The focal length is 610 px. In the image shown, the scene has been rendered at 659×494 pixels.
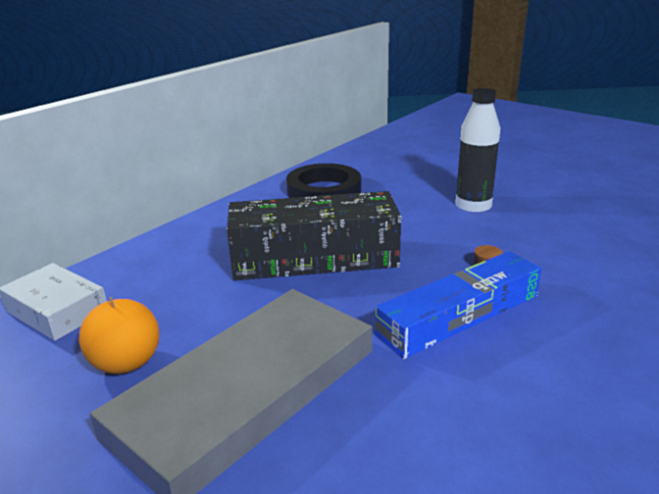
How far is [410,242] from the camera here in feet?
2.54

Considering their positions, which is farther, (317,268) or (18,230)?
(18,230)

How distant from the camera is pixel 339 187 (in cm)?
87.3

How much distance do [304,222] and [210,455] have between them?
0.983ft

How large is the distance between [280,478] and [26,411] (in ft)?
0.78

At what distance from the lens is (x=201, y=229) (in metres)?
0.82

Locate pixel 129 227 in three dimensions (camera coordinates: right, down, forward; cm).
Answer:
(-34.0, -3.3, 104.2)

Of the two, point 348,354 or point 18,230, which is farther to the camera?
point 18,230

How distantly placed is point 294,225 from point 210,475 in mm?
301

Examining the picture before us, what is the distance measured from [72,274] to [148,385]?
0.737ft

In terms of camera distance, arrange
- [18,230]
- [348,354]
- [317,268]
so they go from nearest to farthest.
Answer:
[348,354] < [317,268] < [18,230]

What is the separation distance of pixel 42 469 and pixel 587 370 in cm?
46.7

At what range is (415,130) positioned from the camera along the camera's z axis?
1160 millimetres

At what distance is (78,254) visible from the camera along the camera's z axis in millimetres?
981

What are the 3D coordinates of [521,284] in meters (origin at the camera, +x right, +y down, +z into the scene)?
(0.200, 0.039, 0.633)

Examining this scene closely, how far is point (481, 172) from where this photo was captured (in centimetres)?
81.8

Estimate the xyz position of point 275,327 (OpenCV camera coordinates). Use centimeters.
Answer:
(-5.1, 7.6, 57.1)

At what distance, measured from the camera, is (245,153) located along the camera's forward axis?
1204mm

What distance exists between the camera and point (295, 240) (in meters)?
0.69

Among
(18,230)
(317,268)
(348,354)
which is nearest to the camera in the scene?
(348,354)

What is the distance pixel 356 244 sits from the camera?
27.52 inches

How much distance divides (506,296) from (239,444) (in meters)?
0.31
